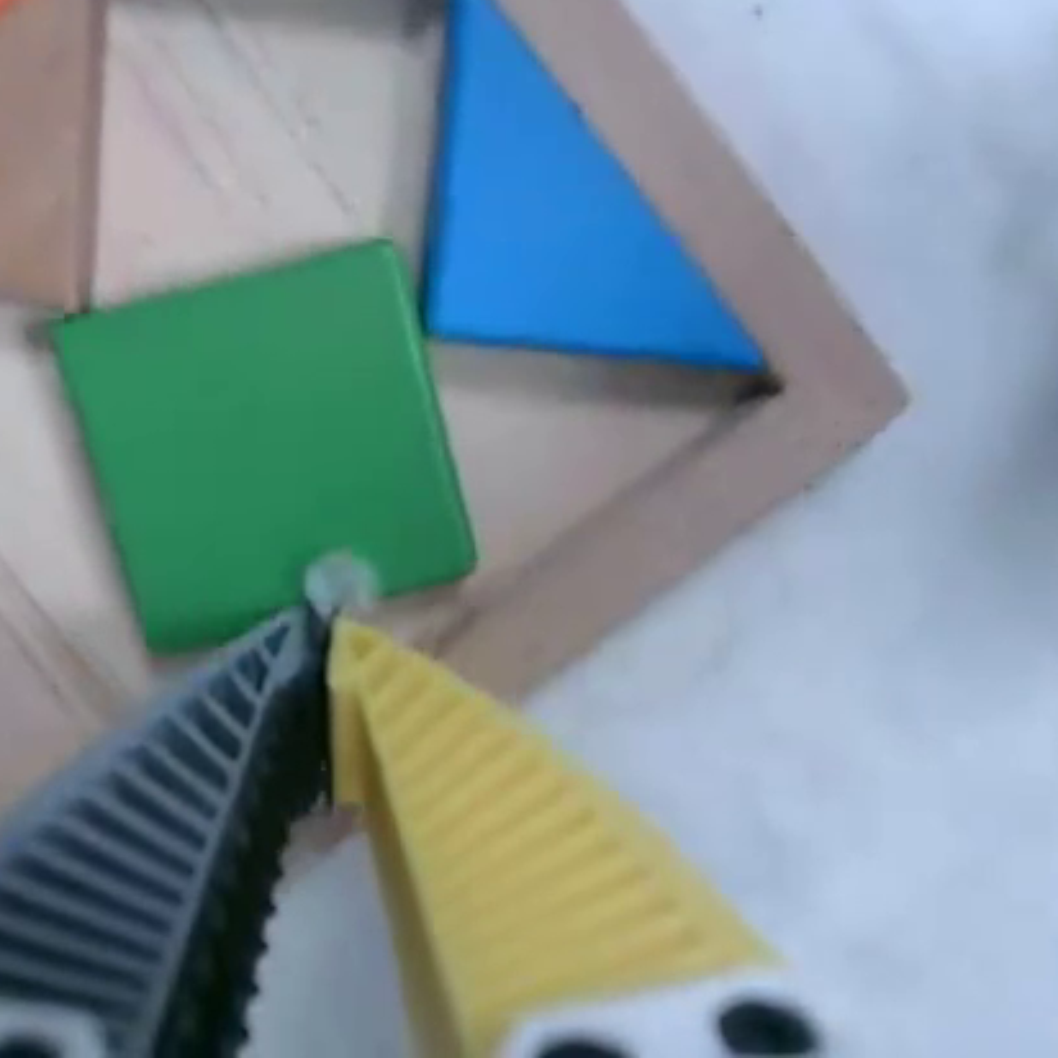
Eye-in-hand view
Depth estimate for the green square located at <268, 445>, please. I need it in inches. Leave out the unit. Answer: 4.8
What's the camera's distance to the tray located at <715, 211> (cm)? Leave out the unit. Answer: 11.4
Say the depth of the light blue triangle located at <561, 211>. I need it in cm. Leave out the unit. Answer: 11.2
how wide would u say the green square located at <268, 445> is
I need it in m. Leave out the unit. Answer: 0.037
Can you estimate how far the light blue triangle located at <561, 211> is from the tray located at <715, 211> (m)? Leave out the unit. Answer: 0.015
